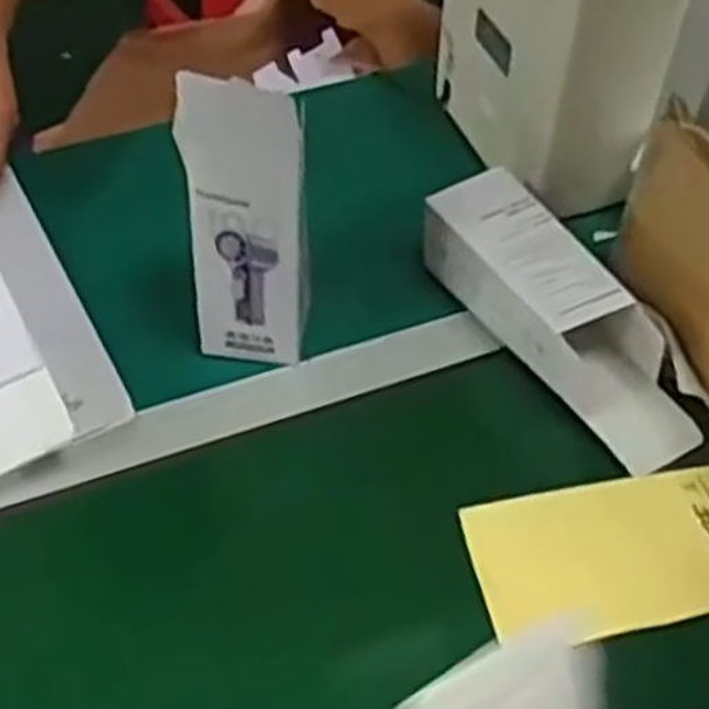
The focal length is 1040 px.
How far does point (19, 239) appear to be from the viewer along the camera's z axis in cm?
83.3

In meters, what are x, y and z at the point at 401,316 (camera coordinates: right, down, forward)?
(0.036, -0.029, 0.803)

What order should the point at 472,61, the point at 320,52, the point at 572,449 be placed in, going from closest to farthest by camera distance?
1. the point at 572,449
2. the point at 472,61
3. the point at 320,52

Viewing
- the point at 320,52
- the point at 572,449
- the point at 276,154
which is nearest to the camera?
the point at 276,154

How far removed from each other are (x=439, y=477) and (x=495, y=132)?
0.286 metres

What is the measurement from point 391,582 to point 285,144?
363mm

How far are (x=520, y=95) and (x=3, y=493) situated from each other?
18.78 inches

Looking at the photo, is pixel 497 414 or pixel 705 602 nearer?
pixel 705 602

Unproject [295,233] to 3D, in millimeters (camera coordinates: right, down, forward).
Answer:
(-37, -76, 662)

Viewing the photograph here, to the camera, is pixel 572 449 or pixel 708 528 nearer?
pixel 708 528

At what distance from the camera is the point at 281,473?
815mm

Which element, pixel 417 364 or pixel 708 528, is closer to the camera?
pixel 708 528

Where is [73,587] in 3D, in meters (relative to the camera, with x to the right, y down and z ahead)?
(-0.207, 0.172, 0.770)

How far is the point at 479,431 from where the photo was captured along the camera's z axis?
79.4 centimetres

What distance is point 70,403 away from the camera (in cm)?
72.2

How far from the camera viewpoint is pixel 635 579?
2.125 feet

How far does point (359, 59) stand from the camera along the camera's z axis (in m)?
1.300

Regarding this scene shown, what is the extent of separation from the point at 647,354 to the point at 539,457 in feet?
0.375

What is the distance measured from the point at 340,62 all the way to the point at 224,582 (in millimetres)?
746

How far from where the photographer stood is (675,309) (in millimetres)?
740

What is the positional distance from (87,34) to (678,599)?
75.45 inches

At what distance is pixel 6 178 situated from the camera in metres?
0.865

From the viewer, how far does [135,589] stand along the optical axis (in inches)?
30.99
